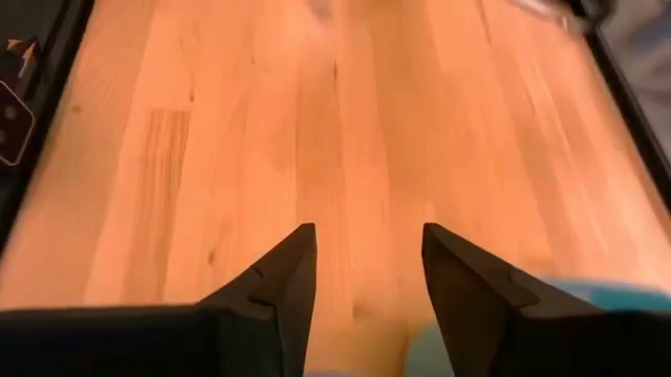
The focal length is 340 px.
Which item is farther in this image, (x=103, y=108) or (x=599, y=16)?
(x=599, y=16)

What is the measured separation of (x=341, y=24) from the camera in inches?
16.09

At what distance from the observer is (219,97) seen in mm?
315

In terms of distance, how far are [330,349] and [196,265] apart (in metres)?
0.117

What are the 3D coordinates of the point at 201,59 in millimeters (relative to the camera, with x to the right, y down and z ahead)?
(-127, -123, 327)

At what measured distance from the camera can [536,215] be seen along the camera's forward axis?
376mm

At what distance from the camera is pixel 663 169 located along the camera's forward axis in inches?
19.00

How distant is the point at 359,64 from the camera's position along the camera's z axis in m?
0.390

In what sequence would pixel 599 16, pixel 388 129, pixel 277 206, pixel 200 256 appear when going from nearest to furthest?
pixel 200 256 < pixel 277 206 < pixel 388 129 < pixel 599 16

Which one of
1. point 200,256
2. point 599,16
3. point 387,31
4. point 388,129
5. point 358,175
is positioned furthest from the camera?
point 599,16

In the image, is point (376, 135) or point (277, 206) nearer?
point (277, 206)

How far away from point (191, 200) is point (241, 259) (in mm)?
61

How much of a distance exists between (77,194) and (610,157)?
613 millimetres

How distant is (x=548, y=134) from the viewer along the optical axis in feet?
1.461

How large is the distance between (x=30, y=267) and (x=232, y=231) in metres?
0.127

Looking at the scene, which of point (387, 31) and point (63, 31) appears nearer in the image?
point (63, 31)

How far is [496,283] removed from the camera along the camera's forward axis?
0.069 m

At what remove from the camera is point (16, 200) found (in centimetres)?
23.0

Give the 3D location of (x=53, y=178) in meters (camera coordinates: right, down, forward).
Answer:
(-0.203, -0.006, 0.244)

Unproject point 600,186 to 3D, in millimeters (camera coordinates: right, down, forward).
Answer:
(342, 0, 433)

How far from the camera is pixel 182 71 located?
314mm

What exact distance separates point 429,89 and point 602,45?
1.299 ft

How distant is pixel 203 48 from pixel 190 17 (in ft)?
0.141
